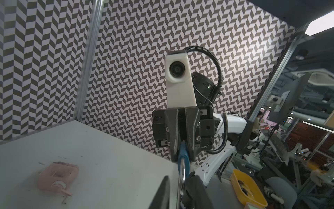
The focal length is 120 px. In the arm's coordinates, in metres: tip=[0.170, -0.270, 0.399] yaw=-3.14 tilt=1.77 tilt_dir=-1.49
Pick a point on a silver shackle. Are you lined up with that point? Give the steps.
Silver shackle: pixel (183, 174)
Going straight down, the gripper lands at: (179, 182)
Offset right in the picture ≈ 0.001 m
Offset up in the picture ≈ 0.004 m
Picture right, in the arm's axes = (cos(yaw), sin(yaw)) = (cos(-3.14), sin(-3.14)) = (-1.000, -0.002)
Picture up, in the arm's axes = (-sin(yaw), cos(yaw)) = (0.002, -1.000)
Move = offset right * picture right + offset up * picture up = 0.001 * (-1.000, -0.002) + 0.004 * (0.002, -1.000) = (-0.001, -0.004) m
Goal = tip + move = (0.170, -0.270) + (-0.001, -0.004) = (0.169, -0.274) m
Distance to move = sqrt((-0.001)^2 + (-0.004)^2) = 0.004 m
Lined up (within 0.02 m)? 0.004 < 0.02, so yes
